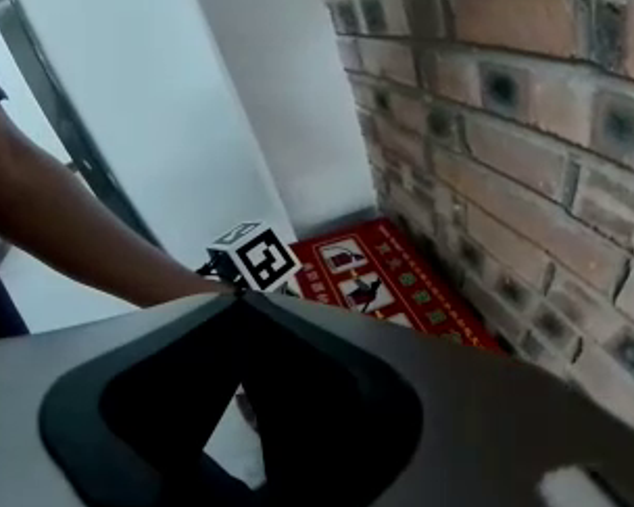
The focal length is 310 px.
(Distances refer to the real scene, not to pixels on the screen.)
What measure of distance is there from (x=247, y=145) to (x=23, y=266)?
8.130ft

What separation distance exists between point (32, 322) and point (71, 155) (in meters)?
1.64

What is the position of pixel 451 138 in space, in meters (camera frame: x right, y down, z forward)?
(0.154, -0.117, 0.332)

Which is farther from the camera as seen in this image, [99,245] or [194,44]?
[194,44]

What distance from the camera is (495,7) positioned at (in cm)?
18.2

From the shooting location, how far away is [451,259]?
489 millimetres

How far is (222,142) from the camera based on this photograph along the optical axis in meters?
0.62

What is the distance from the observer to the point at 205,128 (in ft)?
1.93

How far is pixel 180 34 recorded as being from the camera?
17.52 inches

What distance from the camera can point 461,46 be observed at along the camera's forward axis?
0.24 metres

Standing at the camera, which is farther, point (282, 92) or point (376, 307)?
point (376, 307)

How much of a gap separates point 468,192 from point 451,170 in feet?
0.11

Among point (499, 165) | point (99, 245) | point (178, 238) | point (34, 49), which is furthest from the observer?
point (178, 238)

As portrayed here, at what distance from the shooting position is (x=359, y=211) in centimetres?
65.8

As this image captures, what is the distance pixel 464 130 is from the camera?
30.6cm

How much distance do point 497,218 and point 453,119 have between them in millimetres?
117

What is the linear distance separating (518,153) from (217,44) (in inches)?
15.21

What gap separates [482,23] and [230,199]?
24.86 inches

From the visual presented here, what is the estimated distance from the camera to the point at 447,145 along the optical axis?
34.5 cm

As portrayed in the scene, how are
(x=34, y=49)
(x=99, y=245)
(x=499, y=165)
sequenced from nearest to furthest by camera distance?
1. (x=99, y=245)
2. (x=499, y=165)
3. (x=34, y=49)

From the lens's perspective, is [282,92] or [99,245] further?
[282,92]

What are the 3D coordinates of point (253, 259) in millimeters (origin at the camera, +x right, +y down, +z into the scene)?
(-66, 8, 338)

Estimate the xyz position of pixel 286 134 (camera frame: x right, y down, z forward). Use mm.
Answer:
(-45, -189, 483)
